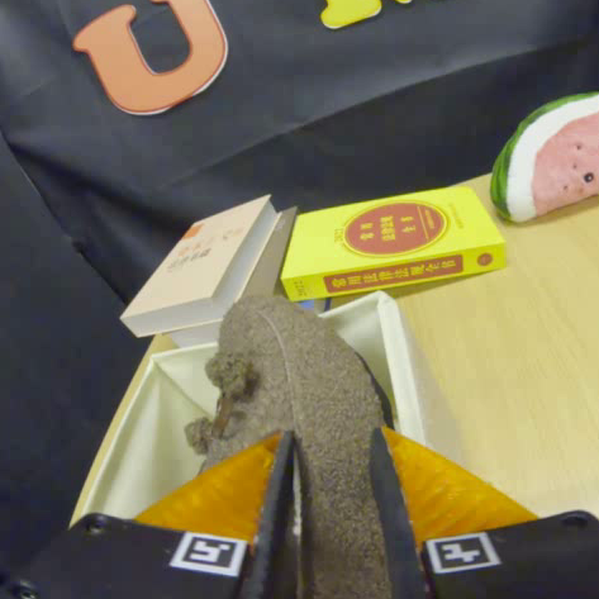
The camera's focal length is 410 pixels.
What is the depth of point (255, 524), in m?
0.079
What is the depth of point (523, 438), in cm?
26.0
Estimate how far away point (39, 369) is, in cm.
68.8
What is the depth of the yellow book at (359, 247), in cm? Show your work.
Physical span ≈ 26.3 cm
Edges: (286, 259), (495, 225)
Span in the image = √((495 − 286)² + (259 − 225)²) = 212 px
Distance = focal length × physical span ÷ span in the image = 410 × 26.3 ÷ 212 = 50.9 cm
